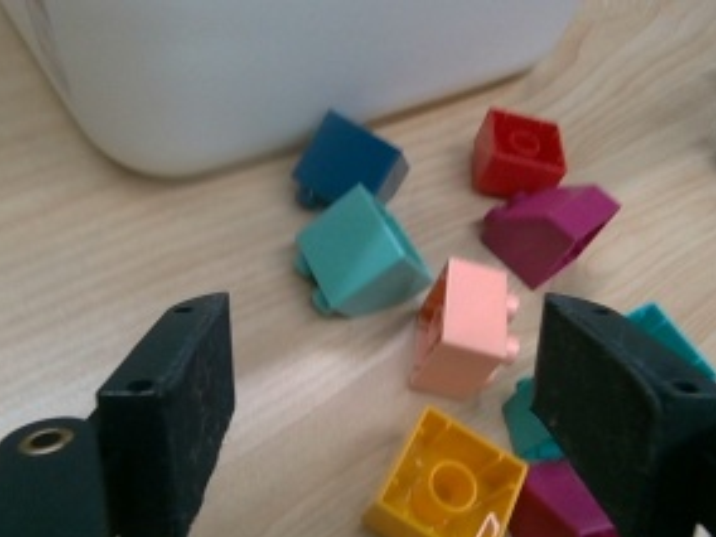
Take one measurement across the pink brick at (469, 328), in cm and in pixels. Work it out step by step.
True size ≈ 4.2 cm
Endpoints: (457, 396), (481, 262)
Size in pixels = sqrt((481 - 457)^2 + (396 - 262)^2) = 136 px
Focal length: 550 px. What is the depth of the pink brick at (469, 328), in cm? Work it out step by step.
Depth = focal length * true size / size in pixels = 550 * 4.2 / 136 = 17.0 cm
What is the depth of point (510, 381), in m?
0.19
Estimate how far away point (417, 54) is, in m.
0.21
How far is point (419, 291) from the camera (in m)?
0.19
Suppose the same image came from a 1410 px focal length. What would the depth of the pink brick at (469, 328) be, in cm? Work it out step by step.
Depth = focal length * true size / size in pixels = 1410 * 4.2 / 136 = 43.5 cm
